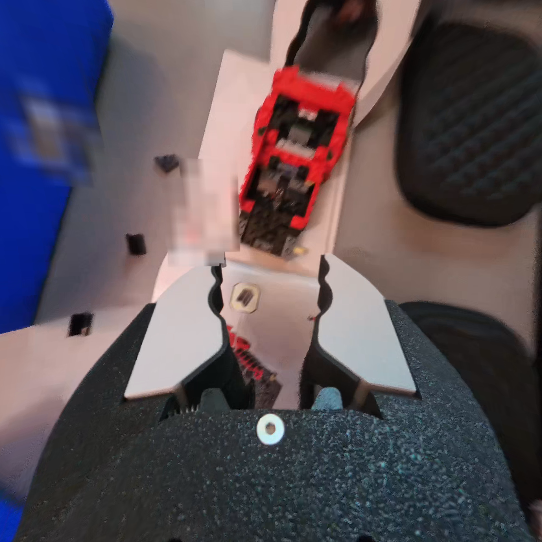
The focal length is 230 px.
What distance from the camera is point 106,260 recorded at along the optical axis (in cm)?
18.0

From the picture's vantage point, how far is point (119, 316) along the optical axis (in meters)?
0.175

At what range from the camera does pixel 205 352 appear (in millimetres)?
71

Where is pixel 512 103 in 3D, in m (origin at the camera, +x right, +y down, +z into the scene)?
(0.206, -0.143, 0.195)

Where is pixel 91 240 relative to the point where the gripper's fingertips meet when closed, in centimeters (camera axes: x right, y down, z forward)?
(-14.3, -1.5, 3.7)

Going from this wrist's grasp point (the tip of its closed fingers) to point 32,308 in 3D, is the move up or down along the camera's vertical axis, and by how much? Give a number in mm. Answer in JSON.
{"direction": "down", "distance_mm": 36}

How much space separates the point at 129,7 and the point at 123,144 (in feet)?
0.445

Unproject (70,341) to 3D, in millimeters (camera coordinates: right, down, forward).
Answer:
(-151, 53, 171)

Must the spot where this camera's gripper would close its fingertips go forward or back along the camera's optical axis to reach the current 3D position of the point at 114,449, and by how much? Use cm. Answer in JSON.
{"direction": "back", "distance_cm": 9.4}

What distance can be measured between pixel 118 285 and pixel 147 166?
10.2cm

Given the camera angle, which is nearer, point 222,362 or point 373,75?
point 222,362

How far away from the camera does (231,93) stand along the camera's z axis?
0.204 meters

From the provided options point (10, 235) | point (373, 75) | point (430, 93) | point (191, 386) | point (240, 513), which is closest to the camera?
point (240, 513)

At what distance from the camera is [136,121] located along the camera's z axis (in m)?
0.196

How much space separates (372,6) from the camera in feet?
0.629

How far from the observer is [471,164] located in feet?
0.615

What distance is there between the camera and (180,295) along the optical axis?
0.095 m

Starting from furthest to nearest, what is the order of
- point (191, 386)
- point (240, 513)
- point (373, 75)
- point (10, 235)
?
point (373, 75)
point (10, 235)
point (191, 386)
point (240, 513)

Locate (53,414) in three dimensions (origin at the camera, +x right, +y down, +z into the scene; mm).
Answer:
(-156, 103, 163)

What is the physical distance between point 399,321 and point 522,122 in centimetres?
24.8

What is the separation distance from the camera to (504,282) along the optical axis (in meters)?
0.197

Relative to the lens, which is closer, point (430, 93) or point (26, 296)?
point (26, 296)

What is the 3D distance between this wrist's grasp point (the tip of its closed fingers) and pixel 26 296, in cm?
17.4

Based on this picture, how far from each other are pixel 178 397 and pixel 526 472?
25.0cm

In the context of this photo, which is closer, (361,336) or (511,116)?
(361,336)

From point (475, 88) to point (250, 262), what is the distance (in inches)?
9.57

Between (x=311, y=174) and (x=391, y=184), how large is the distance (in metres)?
0.079
